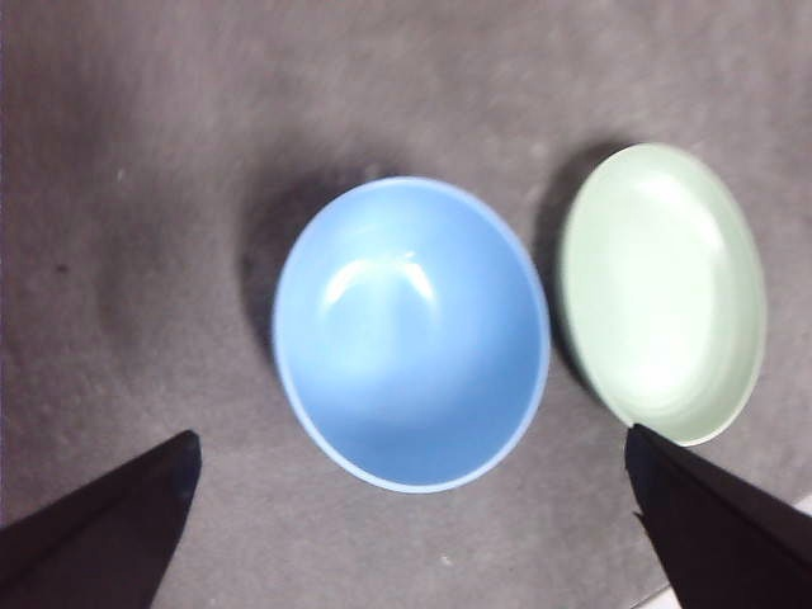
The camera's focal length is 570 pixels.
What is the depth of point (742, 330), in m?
0.430
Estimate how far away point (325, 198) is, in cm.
29.5
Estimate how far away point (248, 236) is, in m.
0.273
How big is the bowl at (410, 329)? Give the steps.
Real size: about 13.5 cm
Opposite edges: (410, 178), (410, 491)
Apparent size = 491 - 178 = 313 px
